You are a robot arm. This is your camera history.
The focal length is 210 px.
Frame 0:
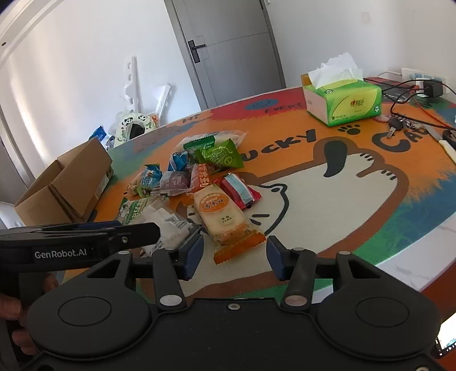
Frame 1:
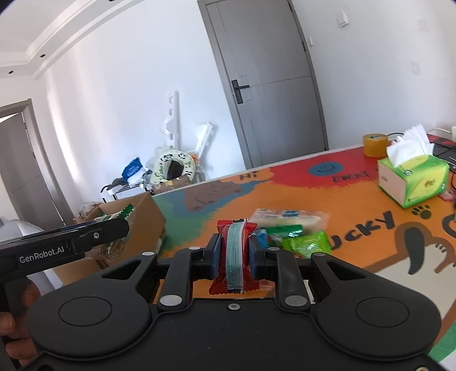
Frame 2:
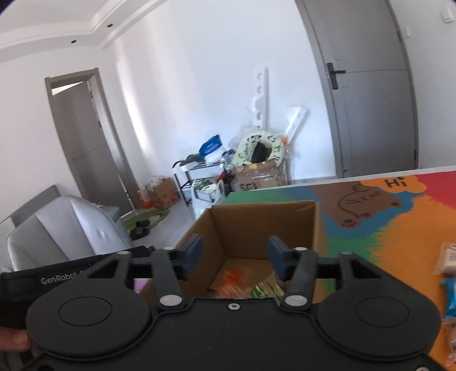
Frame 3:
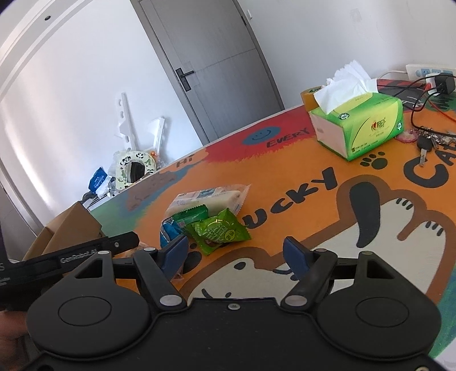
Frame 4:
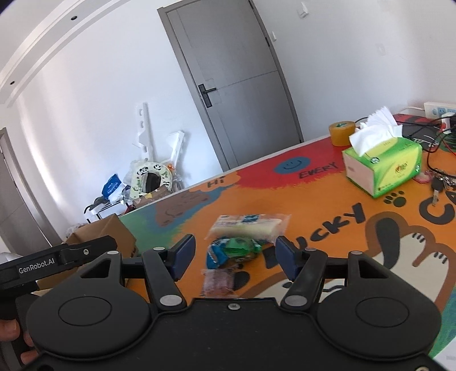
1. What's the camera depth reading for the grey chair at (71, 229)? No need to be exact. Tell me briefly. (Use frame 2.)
The camera is 63 cm from the grey chair at (71, 229).
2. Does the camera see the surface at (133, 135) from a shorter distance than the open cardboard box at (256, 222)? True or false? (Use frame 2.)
false
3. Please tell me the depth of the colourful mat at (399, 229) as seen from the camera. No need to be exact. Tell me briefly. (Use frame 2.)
Looks like 27 cm.
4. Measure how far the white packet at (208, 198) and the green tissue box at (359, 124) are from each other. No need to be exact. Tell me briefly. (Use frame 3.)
23 cm
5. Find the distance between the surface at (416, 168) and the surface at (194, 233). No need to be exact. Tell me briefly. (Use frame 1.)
Around 44 cm.
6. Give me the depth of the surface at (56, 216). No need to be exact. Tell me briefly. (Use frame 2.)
About 61 cm.
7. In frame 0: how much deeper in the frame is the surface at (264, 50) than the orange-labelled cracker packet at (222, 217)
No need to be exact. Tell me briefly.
Just about 151 cm.
